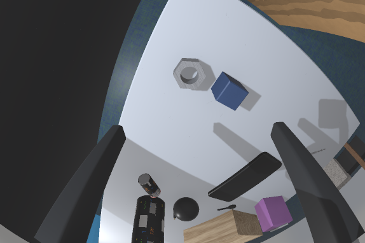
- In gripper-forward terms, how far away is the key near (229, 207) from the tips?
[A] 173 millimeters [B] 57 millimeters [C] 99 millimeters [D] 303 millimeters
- [C] 99 millimeters
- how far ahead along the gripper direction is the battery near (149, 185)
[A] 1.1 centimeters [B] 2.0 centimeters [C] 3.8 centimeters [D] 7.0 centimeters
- [D] 7.0 centimeters
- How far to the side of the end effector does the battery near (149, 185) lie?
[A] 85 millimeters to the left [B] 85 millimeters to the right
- [A] 85 millimeters to the left
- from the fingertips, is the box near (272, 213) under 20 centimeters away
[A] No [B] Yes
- [A] No
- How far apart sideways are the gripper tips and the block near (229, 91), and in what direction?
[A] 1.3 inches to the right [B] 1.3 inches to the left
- [A] 1.3 inches to the right
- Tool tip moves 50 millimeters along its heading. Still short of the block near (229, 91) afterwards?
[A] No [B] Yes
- [B] Yes
